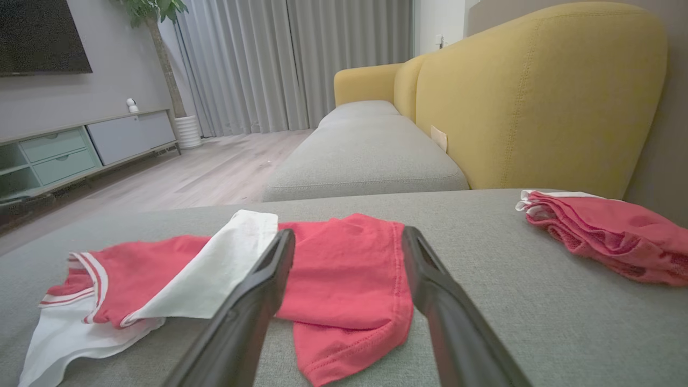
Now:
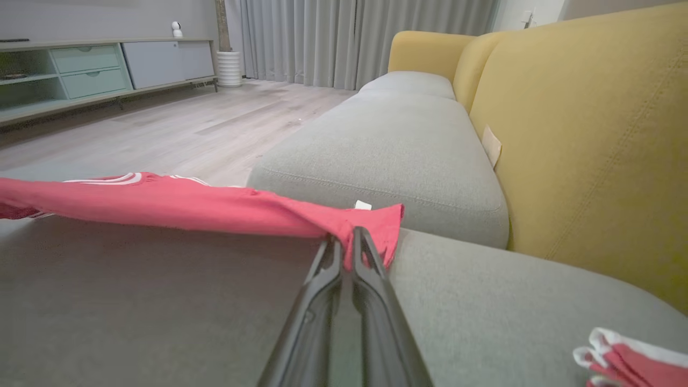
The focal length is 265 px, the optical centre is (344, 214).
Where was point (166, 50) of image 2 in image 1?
[128, 125]
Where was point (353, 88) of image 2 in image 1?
[308, 127]
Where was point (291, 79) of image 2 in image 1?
[248, 131]
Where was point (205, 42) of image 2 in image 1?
[162, 112]
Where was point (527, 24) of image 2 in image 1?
[440, 45]
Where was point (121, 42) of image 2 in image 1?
[85, 124]
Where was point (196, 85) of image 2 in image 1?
[159, 153]
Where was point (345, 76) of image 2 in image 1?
[298, 118]
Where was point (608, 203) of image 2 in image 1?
[523, 144]
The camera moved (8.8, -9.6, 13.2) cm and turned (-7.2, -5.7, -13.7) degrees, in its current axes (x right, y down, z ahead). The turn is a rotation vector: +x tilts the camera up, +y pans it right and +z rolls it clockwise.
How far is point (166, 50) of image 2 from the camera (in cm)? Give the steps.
In image 1: (128, 125)
Lens distortion: small
With the camera's turn undone = (128, 125) rotated by (7.2, 5.7, 13.7) degrees = (187, 48)
Disparity in x = 187 - 166 = 21 px
Pixels from centre = 187 - 344 = -157 px
Depth = (focal length * move right - pixels from centre * move ahead) / disparity = (265 * 8.8 - (-157) * 13.2) / 21 = (2332 - (-2072.4)) / 21 = 4404.4 / 21 = 209.7 cm
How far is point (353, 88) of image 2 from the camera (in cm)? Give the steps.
In image 1: (308, 127)
Lens distortion: small
With the camera's turn undone = (308, 127) rotated by (7.2, 5.7, 13.7) degrees = (360, 86)
Disparity in x = 360 - 353 = 7 px, too small to triangulate
Depth by eye: about 346.3 cm
